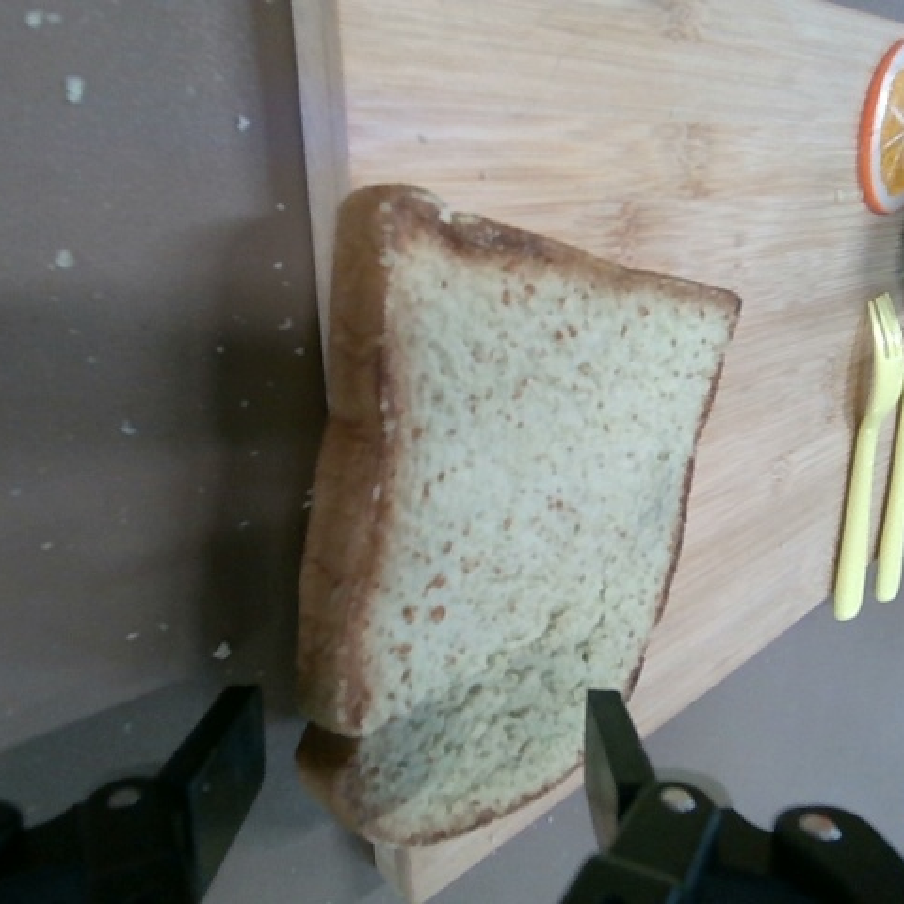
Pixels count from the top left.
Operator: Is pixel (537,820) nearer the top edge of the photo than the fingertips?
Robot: No.
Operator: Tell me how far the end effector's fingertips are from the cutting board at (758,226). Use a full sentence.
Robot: The straight-line distance between the gripper tips and the cutting board at (758,226) is 0.175 m.
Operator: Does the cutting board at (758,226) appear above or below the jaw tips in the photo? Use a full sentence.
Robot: In the photo, the cutting board at (758,226) is above the jaw tips.
